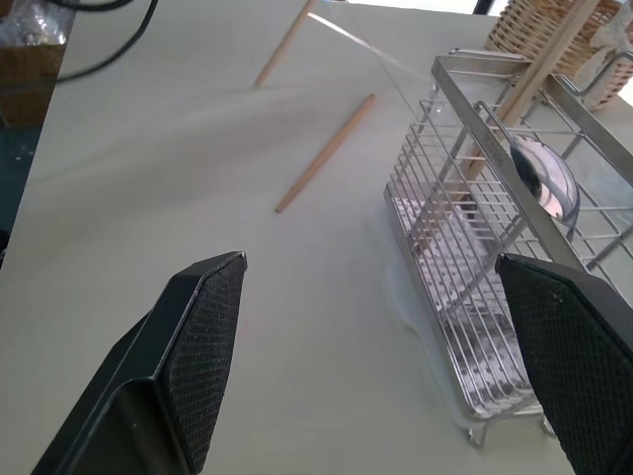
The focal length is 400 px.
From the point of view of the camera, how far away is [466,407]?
0.845 feet

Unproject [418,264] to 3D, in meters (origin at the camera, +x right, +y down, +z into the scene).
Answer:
(0.081, 0.022, 0.317)

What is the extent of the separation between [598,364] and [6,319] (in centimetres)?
30.5

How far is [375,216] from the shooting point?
0.363 meters

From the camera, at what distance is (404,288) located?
1.050 ft

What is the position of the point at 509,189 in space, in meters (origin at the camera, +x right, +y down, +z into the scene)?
(0.100, -0.025, 0.207)

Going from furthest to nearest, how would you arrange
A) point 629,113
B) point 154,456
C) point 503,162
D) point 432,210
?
point 629,113
point 432,210
point 503,162
point 154,456

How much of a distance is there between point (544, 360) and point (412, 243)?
0.244 metres

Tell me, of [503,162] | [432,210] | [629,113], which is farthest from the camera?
[629,113]

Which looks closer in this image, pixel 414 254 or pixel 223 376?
pixel 223 376

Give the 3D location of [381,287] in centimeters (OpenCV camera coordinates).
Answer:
(5.1, 3.9, 31.8)

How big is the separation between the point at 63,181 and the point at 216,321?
0.321 meters

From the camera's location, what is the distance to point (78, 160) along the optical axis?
1.131 ft

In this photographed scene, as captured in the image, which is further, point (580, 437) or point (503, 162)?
point (503, 162)

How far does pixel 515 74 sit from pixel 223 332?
0.286m

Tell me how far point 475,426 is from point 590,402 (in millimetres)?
218

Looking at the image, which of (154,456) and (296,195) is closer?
(154,456)

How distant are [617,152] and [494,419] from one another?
0.173 metres

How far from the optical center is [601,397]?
6.4cm

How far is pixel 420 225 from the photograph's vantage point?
30.8 cm

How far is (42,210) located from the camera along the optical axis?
0.306 meters

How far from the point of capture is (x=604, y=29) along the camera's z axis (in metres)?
0.462

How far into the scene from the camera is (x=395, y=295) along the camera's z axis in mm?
315
